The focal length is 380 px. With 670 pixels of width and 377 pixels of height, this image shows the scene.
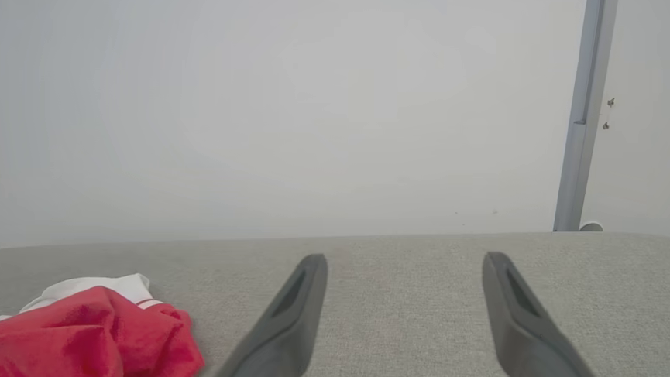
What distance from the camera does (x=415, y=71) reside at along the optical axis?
55.9 cm

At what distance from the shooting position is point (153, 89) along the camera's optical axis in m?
0.631

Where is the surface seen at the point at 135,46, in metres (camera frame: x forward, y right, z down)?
(0.609, -0.285, -0.206)

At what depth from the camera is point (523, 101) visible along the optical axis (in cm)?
54.9

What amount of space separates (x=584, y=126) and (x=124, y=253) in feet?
2.361

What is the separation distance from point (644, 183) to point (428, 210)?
0.409m

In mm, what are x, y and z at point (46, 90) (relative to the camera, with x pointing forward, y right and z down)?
(659, -441, -152)

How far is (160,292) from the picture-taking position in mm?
426

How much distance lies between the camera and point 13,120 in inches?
27.16

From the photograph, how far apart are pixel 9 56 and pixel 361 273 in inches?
25.17

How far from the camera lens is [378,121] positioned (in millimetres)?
597

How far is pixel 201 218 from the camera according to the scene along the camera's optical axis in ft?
2.339

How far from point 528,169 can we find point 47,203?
0.833 metres

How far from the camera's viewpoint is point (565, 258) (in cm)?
38.8

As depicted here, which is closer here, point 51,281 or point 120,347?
point 120,347

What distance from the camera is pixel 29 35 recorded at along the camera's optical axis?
2.055 ft

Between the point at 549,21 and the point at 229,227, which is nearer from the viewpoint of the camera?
the point at 549,21

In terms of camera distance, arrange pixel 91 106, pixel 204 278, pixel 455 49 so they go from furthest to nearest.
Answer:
1. pixel 91 106
2. pixel 455 49
3. pixel 204 278

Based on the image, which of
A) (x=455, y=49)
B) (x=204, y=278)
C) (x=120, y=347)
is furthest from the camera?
(x=455, y=49)

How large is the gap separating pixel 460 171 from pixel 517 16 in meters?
0.241

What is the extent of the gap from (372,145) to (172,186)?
13.69 inches

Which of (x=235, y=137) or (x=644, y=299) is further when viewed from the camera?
(x=235, y=137)

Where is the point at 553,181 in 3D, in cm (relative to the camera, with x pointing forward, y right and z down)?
(58.9, 36.1, -1.2)
